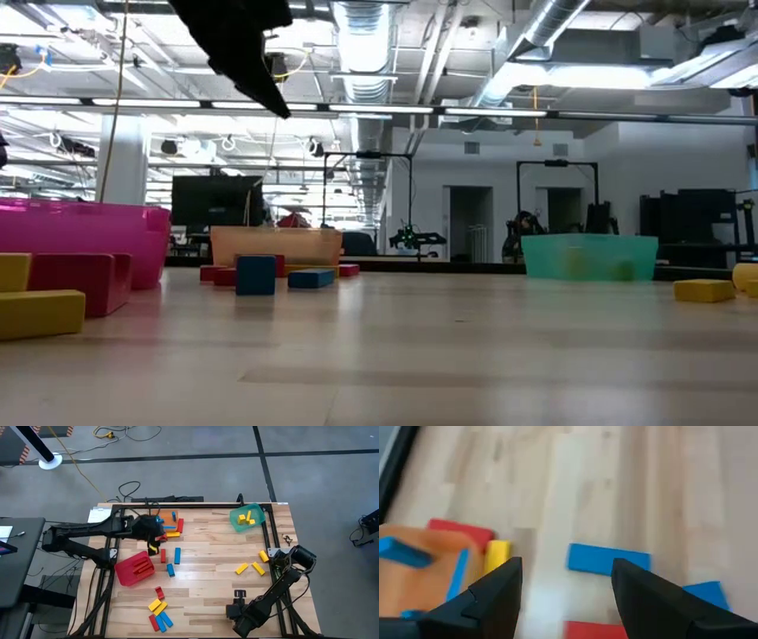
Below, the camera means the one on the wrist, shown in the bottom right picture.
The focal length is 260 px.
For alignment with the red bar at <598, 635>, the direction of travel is right.
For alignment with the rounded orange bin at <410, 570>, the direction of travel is left.
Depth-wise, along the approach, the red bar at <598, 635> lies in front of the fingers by 11.0 centimetres.
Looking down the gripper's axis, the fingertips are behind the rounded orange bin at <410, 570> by 19.6 centimetres.
